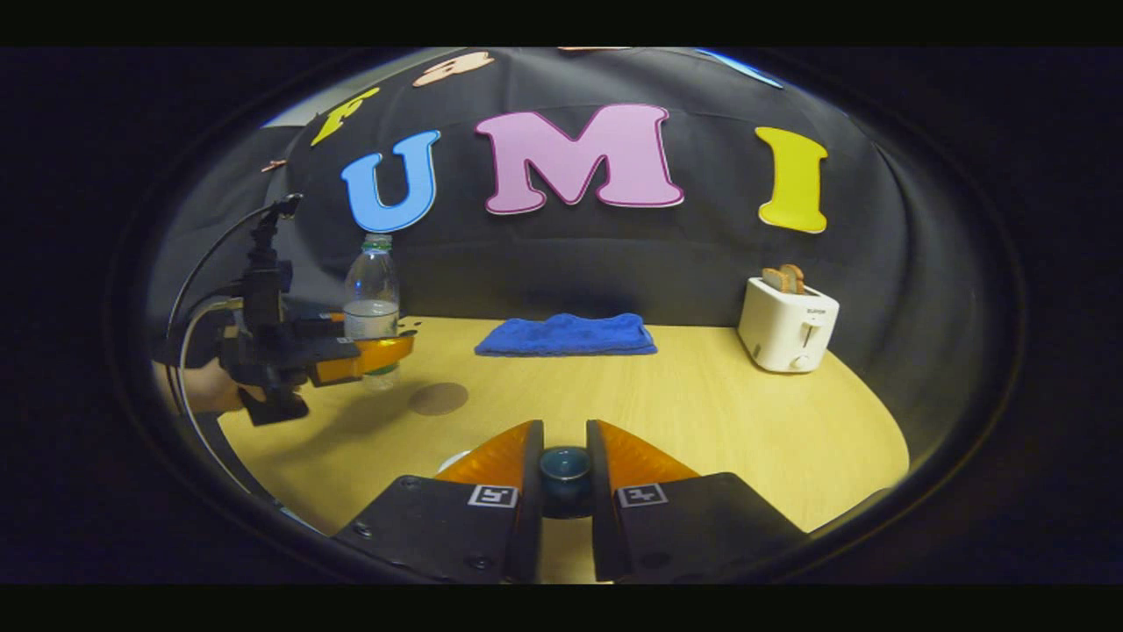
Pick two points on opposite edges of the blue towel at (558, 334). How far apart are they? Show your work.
True size ≈ 33.2 cm
Edge pixels: (487, 336), (648, 333)
Size in pixels = √((648 - 487)² + (336 - 333)²) = 161 px
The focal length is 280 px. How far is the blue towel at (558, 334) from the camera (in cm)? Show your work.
Depth = focal length · true size / size in pixels = 280 · 33.2 / 161 = 57.7 cm
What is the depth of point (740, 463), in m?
0.23
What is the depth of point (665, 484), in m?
0.07
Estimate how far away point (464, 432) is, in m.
0.33
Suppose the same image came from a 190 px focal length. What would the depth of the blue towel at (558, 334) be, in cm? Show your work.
Depth = focal length · true size / size in pixels = 190 · 33.2 / 161 = 39.2 cm
